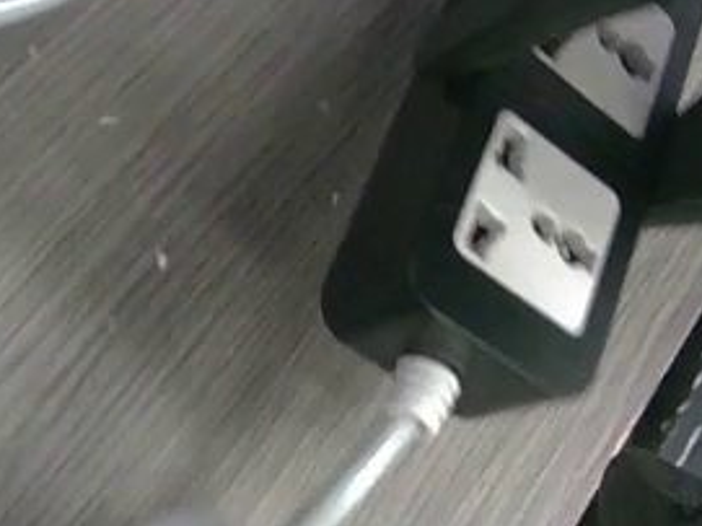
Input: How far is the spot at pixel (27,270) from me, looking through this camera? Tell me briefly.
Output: 23.2 cm from the camera.
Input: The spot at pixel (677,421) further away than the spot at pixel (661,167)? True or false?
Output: True
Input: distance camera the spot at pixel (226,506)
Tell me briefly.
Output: Somewhere near 24.4 cm.
